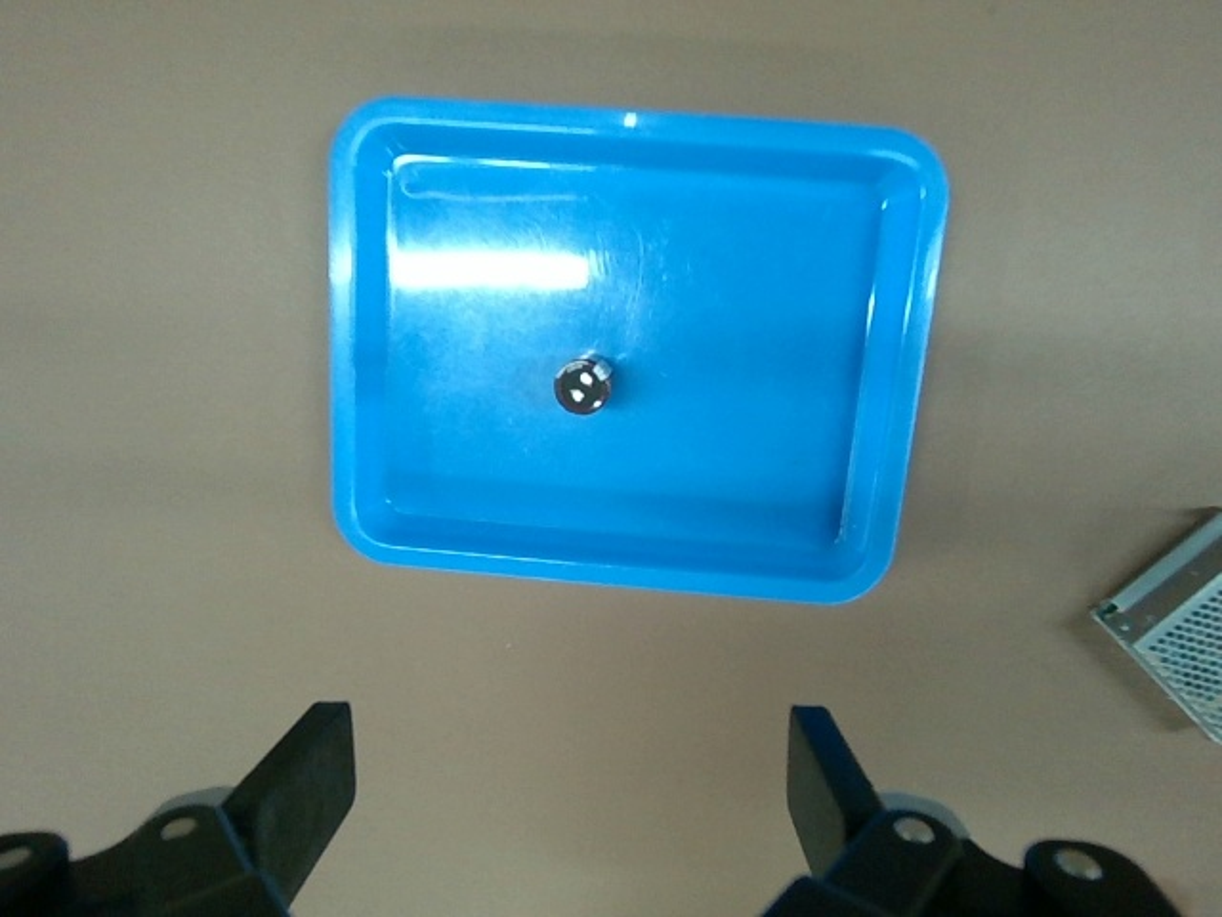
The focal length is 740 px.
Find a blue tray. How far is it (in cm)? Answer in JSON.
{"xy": [736, 266], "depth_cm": 42.9}
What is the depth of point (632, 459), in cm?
45.6
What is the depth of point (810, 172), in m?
0.411
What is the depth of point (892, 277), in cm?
41.6
